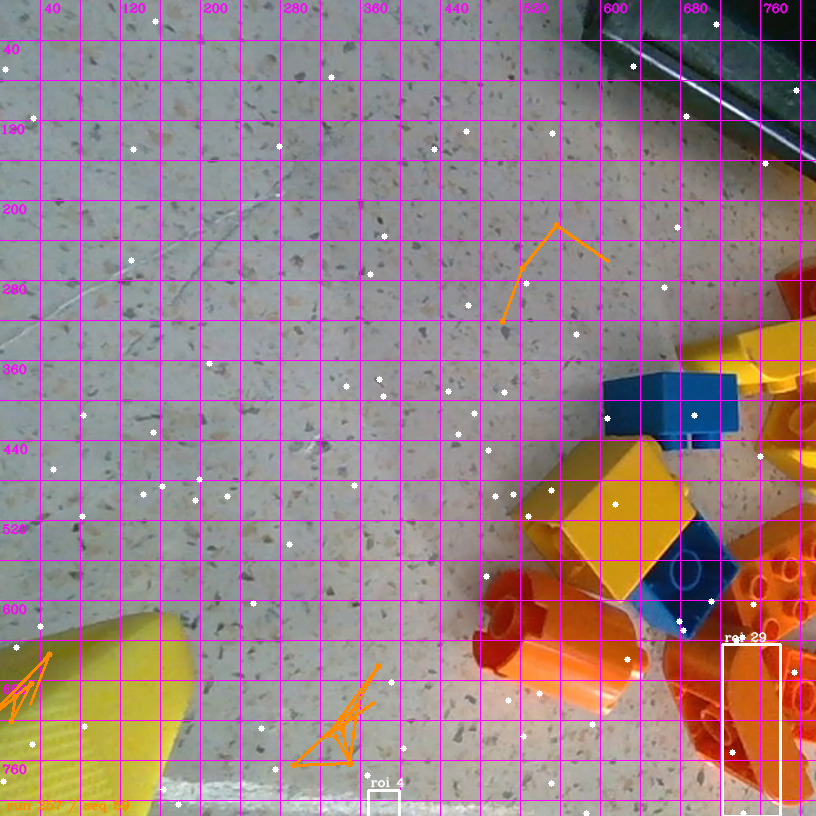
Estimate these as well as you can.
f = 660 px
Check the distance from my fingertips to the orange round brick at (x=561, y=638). 9.4 centimetres
